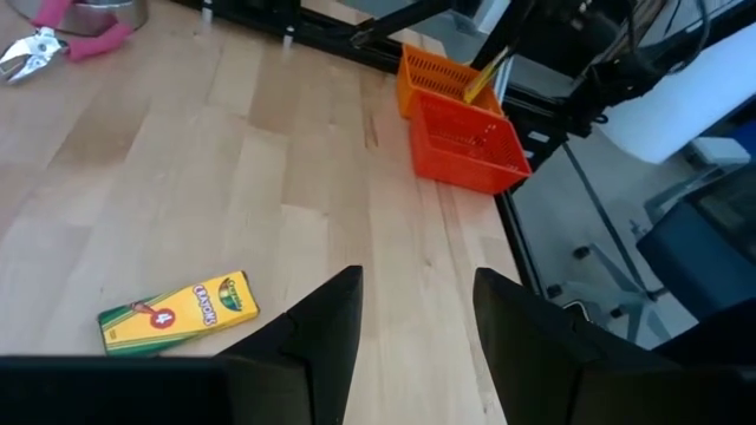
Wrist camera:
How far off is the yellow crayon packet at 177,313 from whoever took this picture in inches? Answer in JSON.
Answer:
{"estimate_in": 11}
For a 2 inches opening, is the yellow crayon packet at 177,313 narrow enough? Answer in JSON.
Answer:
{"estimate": true}
